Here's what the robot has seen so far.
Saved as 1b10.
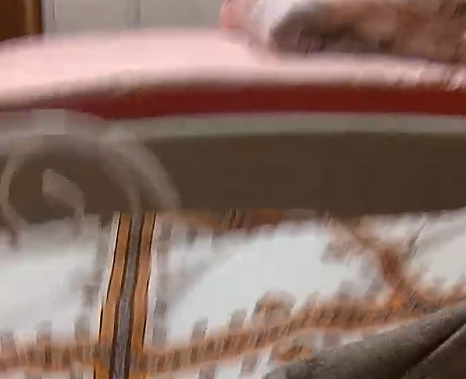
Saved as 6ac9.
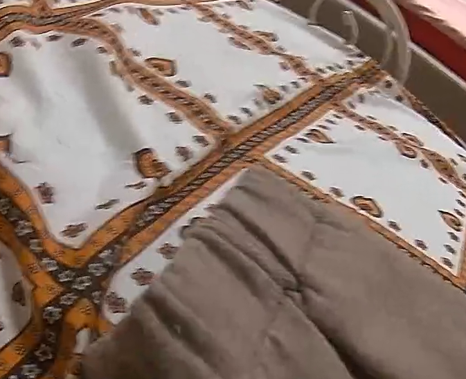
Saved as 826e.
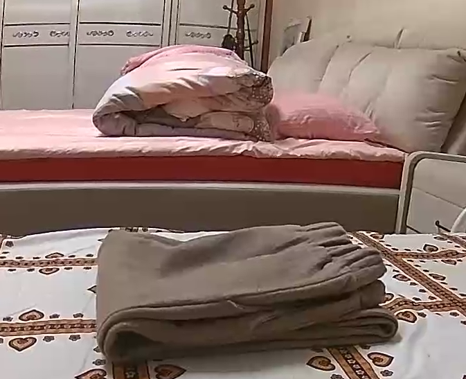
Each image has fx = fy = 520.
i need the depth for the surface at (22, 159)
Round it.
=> 50 inches.
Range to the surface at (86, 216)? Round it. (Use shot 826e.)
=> 50 inches.
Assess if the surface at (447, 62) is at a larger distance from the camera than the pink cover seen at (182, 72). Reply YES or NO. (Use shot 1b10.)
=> YES.
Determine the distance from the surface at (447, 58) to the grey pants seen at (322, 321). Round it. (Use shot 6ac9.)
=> 42 inches.
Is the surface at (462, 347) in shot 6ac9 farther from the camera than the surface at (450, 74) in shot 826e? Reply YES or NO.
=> NO.
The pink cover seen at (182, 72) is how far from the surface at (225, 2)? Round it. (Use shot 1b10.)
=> 47 inches.
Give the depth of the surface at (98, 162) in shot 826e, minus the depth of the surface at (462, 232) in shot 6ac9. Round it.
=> 36 inches.
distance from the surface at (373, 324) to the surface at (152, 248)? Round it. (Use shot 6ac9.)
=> 4 inches.
